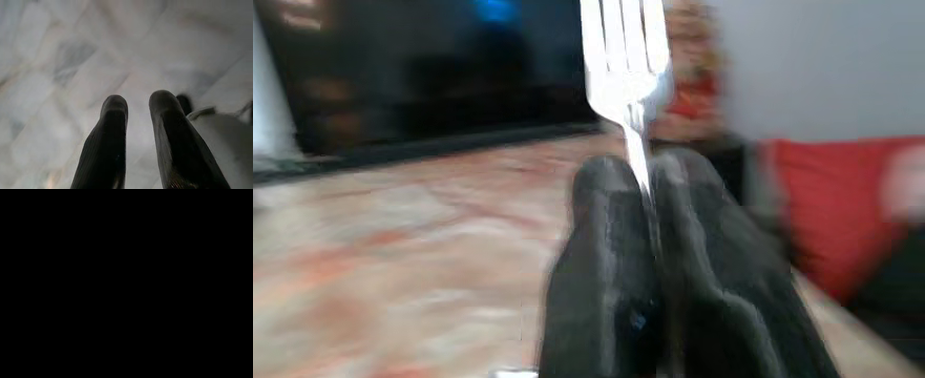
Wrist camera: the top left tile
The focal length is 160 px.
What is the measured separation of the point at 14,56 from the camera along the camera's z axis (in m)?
0.82

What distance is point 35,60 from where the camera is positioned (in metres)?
0.80

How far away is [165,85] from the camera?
2.110ft

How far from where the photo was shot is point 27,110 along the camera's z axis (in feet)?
2.70

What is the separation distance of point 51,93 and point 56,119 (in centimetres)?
13.0

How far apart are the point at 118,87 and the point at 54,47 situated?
14.78 inches

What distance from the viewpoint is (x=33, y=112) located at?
81.5cm

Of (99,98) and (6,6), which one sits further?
(6,6)

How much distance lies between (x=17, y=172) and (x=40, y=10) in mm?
856

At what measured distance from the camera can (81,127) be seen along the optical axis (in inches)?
29.76

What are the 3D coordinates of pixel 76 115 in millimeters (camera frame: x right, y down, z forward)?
(-242, 105, 758)

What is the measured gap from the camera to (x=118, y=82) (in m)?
0.68

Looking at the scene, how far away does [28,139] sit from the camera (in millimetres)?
833

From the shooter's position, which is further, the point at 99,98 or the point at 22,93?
the point at 22,93

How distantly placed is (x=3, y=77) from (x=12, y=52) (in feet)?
0.46

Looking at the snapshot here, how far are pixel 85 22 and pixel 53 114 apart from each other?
0.46m

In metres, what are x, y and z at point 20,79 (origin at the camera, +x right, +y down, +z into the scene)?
(-0.551, -0.074, 0.820)

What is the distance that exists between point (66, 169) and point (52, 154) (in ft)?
0.33

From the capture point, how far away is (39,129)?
814 millimetres

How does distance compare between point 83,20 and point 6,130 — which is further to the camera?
point 6,130

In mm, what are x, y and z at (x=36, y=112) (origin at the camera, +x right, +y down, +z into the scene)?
(-460, 97, 811)
